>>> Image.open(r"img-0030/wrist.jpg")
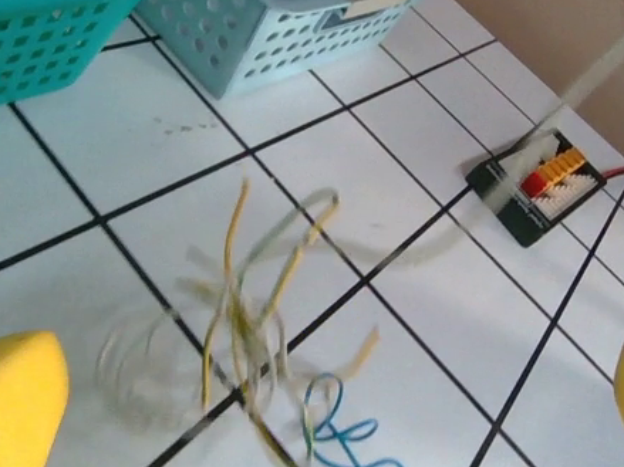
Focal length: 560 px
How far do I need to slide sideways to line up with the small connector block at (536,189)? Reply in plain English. The lateral offset of the small connector block at (536,189) from the gripper fingertips is 149 mm to the right.
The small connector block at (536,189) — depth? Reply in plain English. The distance from the camera to the small connector block at (536,189) is 416 mm.
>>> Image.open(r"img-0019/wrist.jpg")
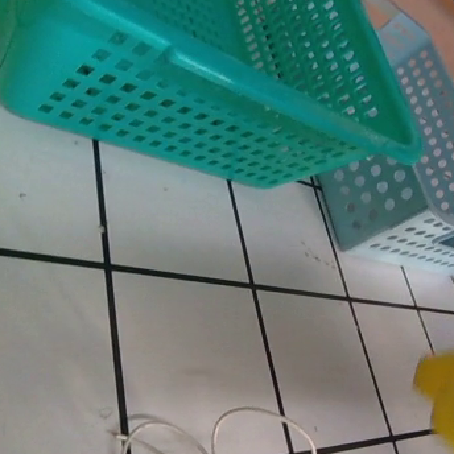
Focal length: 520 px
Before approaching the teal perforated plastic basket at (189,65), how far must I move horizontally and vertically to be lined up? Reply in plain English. Getting the TCP in line with the teal perforated plastic basket at (189,65) takes 21 mm to the left and 44 mm up.
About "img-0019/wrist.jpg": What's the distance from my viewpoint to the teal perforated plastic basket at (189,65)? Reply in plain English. The z-distance from the camera to the teal perforated plastic basket at (189,65) is 197 mm.
